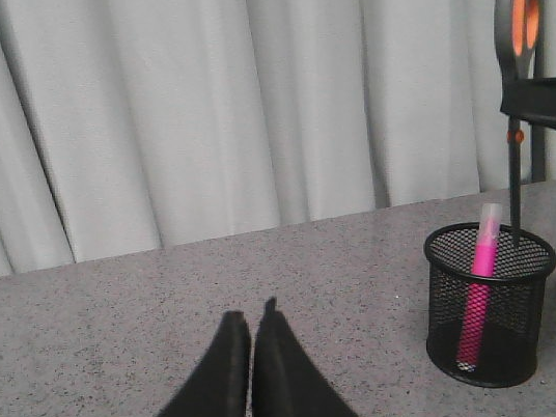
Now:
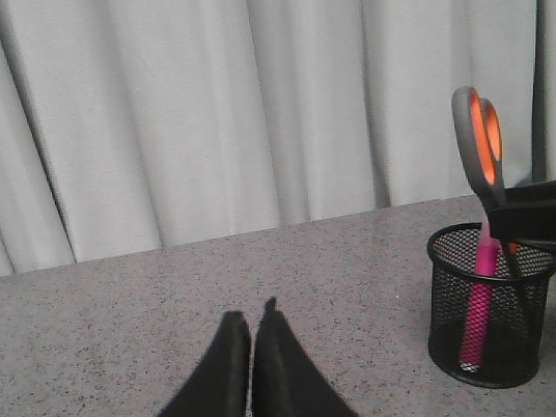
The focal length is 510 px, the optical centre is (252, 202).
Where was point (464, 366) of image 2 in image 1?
[461, 366]
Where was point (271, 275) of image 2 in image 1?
[270, 275]
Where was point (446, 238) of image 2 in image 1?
[444, 237]
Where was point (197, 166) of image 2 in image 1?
[197, 166]
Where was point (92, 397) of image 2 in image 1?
[92, 398]
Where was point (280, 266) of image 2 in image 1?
[280, 266]
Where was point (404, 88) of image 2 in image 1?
[403, 88]
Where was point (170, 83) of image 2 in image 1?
[169, 83]
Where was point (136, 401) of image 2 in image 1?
[135, 402]
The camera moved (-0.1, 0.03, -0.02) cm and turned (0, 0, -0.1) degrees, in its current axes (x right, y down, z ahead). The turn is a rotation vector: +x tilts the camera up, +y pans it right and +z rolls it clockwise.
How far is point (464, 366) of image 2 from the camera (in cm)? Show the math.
In image 1: (461, 366)
Lens distortion: small
Without the rotation = (461, 366) rotated by (0, 0, 0.1) degrees = (461, 366)
Shift in x = 461 - 464 = -3 px, too small to triangulate
Estimated depth ≈ 39.0 cm
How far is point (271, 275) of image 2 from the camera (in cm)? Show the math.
In image 1: (270, 275)
Lens distortion: small
Without the rotation = (270, 275) rotated by (0, 0, 0.1) degrees = (270, 275)
Shift in x = 270 - 271 = -1 px, too small to triangulate
Estimated depth ≈ 56.3 cm
